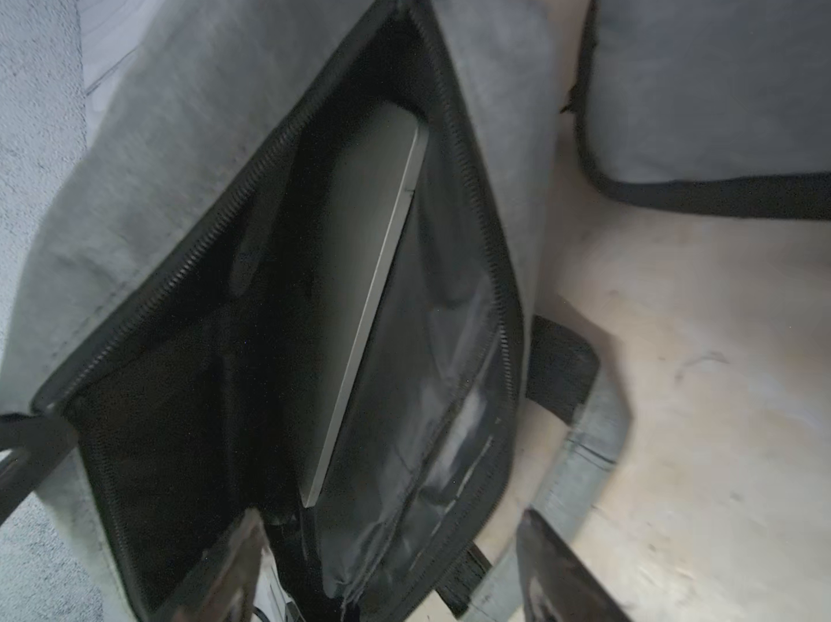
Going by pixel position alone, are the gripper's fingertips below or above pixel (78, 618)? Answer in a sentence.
The gripper's fingertips appear above pixel (78, 618) in the image.
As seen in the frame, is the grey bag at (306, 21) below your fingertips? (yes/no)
No.
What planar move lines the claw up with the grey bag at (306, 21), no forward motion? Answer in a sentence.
In the wrist camera view, aligning the jaws with the grey bag at (306, 21) takes a move of 0.9 inches to the left and 3.9 inches up.
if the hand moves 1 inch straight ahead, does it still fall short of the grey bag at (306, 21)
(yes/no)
Yes
